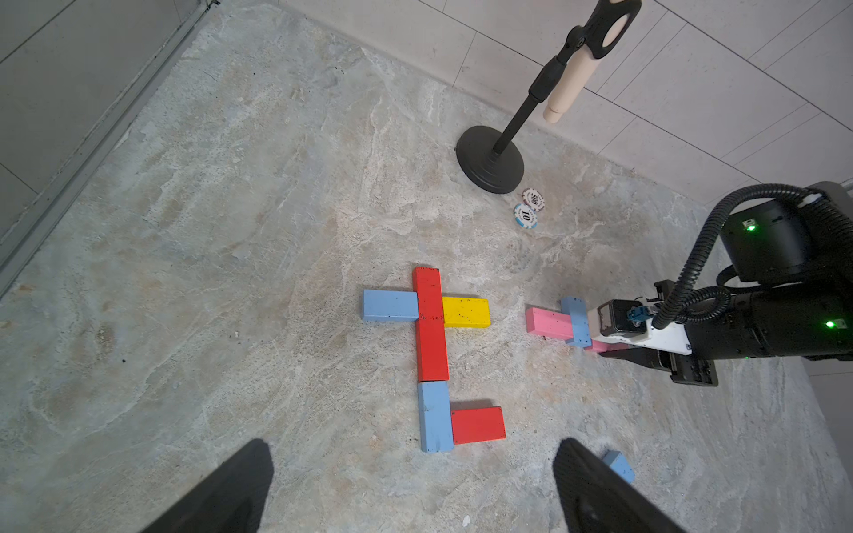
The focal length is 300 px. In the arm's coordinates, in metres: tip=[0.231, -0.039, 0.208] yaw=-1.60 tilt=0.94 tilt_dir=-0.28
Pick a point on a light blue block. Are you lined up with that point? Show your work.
Light blue block: pixel (433, 396)
Where the gripper would land, going straight down: (341, 433)
Gap right in the picture ≈ 0.086 m
Gap up in the picture ≈ 0.031 m
Picture right, in the arm's axes = (cos(yaw), sin(yaw)) = (cos(-1.60), sin(-1.60)) = (-0.029, -1.000)
Picture up, in the arm's axes = (-sin(yaw), cos(yaw)) = (1.000, -0.029)
Move = gap right * picture right + gap up * picture up = 0.086 * (-0.029, -1.000) + 0.031 * (1.000, -0.029) = (0.029, -0.087) m
Target = tip + move = (0.231, -0.039) + (0.029, -0.087) = (0.260, -0.126) m
Distance to move = sqrt(0.029^2 + (-0.087)^2) = 0.092 m
Lined up (within 0.02 m)? 0.092 >= 0.02, so no
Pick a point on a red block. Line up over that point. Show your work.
Red block: pixel (478, 424)
Where the gripper would land, going straight down: (341, 433)
Gap right in the picture ≈ 0.134 m
Gap up in the picture ≈ 0.006 m
Picture right, in the arm's axes = (cos(yaw), sin(yaw)) = (cos(-1.60), sin(-1.60)) = (-0.029, -1.000)
Picture up, in the arm's axes = (-sin(yaw), cos(yaw)) = (1.000, -0.029)
Move = gap right * picture right + gap up * picture up = 0.134 * (-0.029, -1.000) + 0.006 * (1.000, -0.029) = (0.002, -0.134) m
Target = tip + move = (0.231, -0.039) + (0.002, -0.134) = (0.233, -0.173) m
Distance to move = sqrt(0.002^2 + (-0.134)^2) = 0.134 m
Lined up before the move (within 0.02 m)? 0.134 >= 0.02, so no
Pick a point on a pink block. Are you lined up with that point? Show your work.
Pink block: pixel (549, 324)
Where the gripper would land, going straight down: (341, 433)
Gap right in the picture ≈ 0.243 m
Gap up in the picture ≈ 0.111 m
Picture right, in the arm's axes = (cos(yaw), sin(yaw)) = (cos(-1.60), sin(-1.60)) = (-0.029, -1.000)
Picture up, in the arm's axes = (-sin(yaw), cos(yaw)) = (1.000, -0.029)
Move = gap right * picture right + gap up * picture up = 0.243 * (-0.029, -1.000) + 0.111 * (1.000, -0.029) = (0.104, -0.246) m
Target = tip + move = (0.231, -0.039) + (0.104, -0.246) = (0.335, -0.285) m
Distance to move = sqrt(0.104^2 + (-0.246)^2) = 0.267 m
Lined up (within 0.02 m)? 0.267 >= 0.02, so no
